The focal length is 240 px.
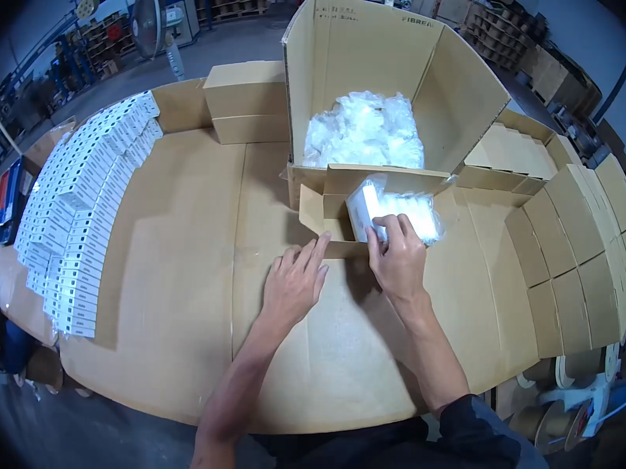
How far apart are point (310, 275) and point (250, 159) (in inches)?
14.32

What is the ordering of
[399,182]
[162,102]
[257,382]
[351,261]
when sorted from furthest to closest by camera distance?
[162,102] → [351,261] → [399,182] → [257,382]

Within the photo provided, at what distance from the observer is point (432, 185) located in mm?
403

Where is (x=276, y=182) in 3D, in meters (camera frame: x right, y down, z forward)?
(-0.084, -0.121, 0.549)

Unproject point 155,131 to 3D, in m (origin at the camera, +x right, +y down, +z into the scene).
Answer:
(-0.493, -0.321, 0.587)

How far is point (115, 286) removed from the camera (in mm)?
428

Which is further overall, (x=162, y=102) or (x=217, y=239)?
(x=162, y=102)

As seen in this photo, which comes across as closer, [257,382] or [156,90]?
[257,382]

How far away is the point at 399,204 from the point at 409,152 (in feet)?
0.52

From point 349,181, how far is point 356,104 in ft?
0.74

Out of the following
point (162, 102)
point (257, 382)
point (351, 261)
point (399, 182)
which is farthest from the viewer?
point (162, 102)

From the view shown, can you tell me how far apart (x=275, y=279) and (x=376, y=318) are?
0.21 metres

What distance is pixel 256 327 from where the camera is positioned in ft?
1.14

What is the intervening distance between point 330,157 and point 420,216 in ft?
0.81

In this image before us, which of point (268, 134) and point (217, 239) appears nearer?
point (217, 239)

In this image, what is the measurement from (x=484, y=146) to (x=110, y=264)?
1.02 m

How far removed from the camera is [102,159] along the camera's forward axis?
422 millimetres

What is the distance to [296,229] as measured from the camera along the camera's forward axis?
50.9 cm

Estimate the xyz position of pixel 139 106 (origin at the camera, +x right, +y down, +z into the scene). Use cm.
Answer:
(-47.8, -35.1, 46.3)

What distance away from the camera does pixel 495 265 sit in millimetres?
488

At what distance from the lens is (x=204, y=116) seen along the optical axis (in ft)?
1.98

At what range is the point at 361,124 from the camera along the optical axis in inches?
20.65

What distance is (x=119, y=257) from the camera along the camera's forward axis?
0.46 meters
